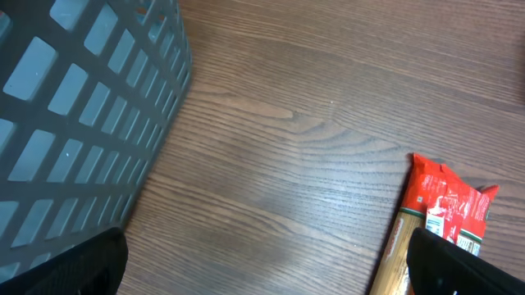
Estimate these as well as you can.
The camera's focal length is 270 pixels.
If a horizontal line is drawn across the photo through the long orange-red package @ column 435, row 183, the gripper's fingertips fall below it.
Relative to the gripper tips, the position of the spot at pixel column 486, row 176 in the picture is higher.
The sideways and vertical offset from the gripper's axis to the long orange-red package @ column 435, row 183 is 0.181 m to the right and 0.083 m down.
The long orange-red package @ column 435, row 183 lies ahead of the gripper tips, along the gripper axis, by 0.164 m.
